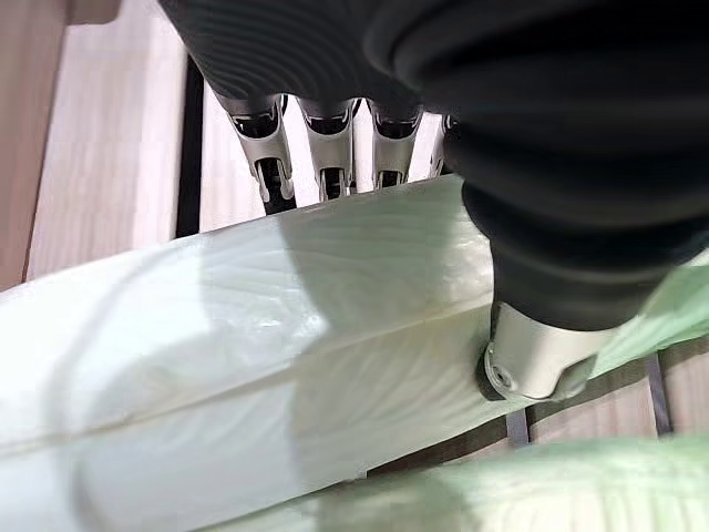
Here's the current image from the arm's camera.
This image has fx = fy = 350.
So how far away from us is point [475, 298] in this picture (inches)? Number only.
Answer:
3.9
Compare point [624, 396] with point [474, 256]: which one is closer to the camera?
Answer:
point [474, 256]
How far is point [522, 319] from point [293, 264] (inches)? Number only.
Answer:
2.6
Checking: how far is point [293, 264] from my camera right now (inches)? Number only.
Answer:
4.1
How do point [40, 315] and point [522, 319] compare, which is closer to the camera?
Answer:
point [522, 319]
